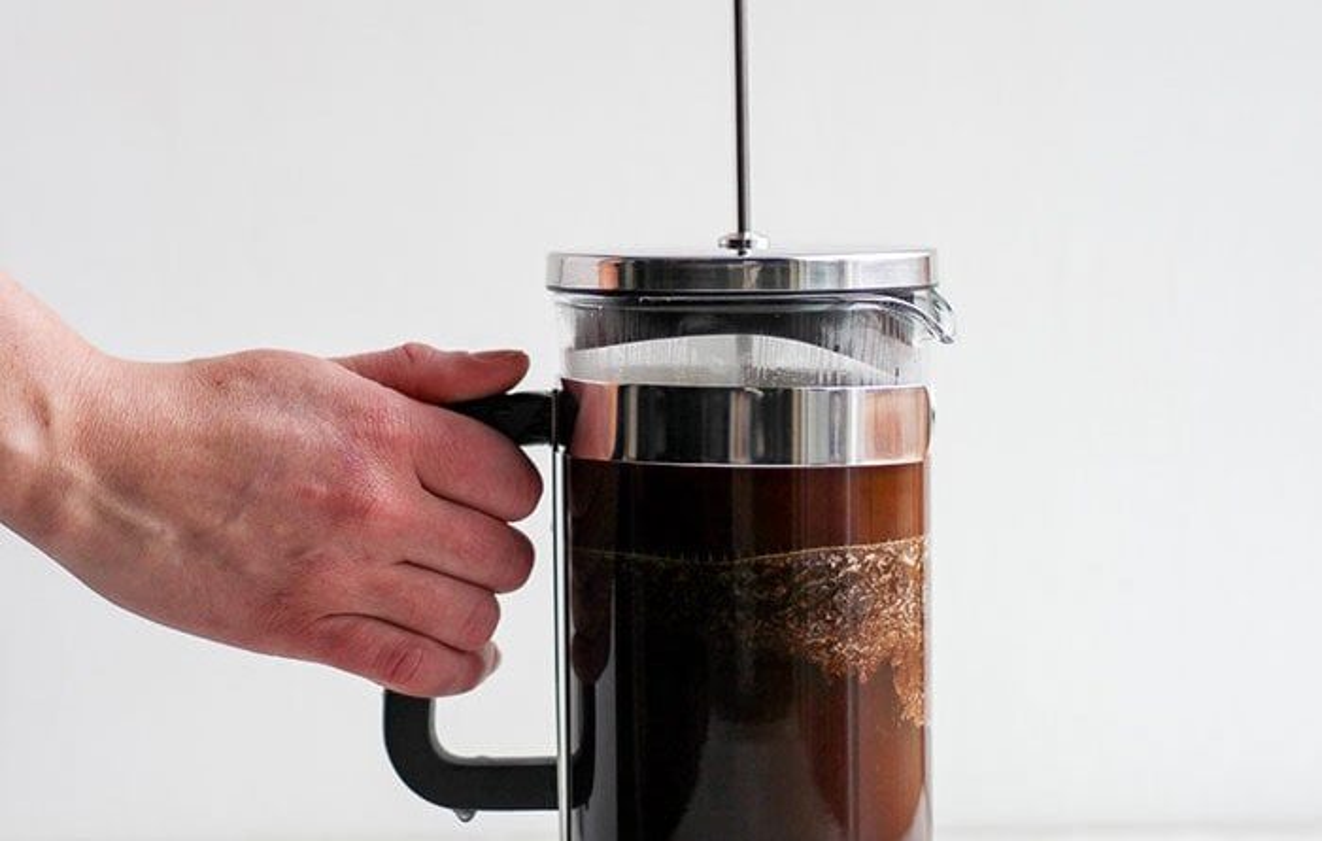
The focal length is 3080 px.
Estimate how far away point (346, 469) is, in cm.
87.9
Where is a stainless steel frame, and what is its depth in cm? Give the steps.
Position in the image: (750, 426)
Opposite edges: (576, 422), (928, 426)
Apparent span = √((928 − 576)² + (426 − 422)²) = 352 px
Actual span ≈ 9.5 cm
Distance = focal length × actual span ÷ apparent span = 3080 × 9.5 ÷ 352 = 83.1 cm
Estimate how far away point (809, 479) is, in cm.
83.6
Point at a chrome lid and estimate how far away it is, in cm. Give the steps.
Position in the image: (743, 271)
Opposite edges: (546, 274), (932, 271)
Apparent span = √((932 − 546)² + (274 − 271)²) = 386 px
Actual span ≈ 10.4 cm
Distance = focal length × actual span ÷ apparent span = 3080 × 10.4 ÷ 386 = 83.0 cm
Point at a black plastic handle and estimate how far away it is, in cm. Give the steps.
Position in the image: (416, 713)
Opposite edges: (457, 811), (522, 392)
Apparent span = √((522 − 457)² + (811 − 392)²) = 424 px
Actual span ≈ 12.5 cm
Distance = focal length × actual span ÷ apparent span = 3080 × 12.5 ÷ 424 = 90.8 cm
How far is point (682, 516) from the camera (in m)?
0.839
